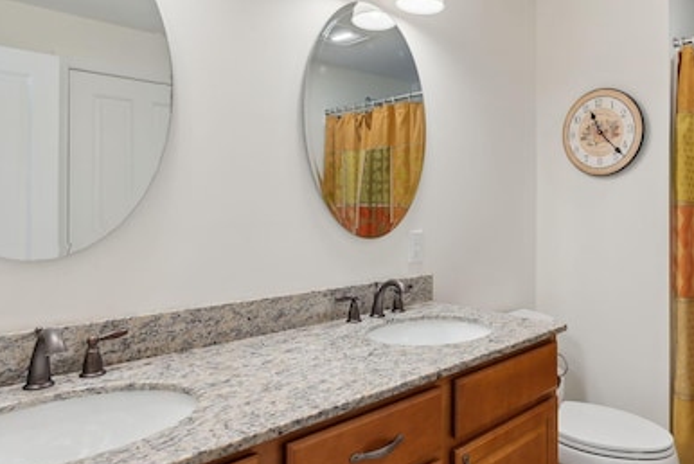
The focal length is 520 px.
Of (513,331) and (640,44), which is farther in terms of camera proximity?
(640,44)

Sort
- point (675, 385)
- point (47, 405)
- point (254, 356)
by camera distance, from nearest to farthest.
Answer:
point (47, 405)
point (254, 356)
point (675, 385)

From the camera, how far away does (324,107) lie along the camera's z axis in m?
1.75

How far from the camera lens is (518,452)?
1449 mm

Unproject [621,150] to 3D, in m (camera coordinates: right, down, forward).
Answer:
(1.26, -0.37, 2.20)

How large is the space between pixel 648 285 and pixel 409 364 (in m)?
1.48

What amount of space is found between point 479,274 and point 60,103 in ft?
5.48

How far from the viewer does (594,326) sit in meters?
2.36

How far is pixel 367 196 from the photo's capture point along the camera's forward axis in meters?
1.88

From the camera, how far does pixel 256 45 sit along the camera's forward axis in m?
1.59

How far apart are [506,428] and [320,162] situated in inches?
39.1

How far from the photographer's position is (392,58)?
1935 millimetres

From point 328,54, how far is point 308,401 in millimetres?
1177

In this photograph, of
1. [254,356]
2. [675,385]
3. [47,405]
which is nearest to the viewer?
[47,405]

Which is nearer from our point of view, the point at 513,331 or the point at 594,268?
the point at 513,331

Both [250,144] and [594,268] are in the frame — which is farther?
[594,268]

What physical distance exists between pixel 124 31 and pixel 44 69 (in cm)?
21

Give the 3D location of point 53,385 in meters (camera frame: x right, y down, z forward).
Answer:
(-0.60, 0.32, 1.20)

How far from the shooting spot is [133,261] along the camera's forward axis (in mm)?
1403

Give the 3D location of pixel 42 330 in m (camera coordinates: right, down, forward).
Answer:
(-0.64, 0.21, 1.22)

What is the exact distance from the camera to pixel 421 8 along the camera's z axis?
1753 millimetres

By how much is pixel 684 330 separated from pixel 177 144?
6.76 ft

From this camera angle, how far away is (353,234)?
1840 millimetres
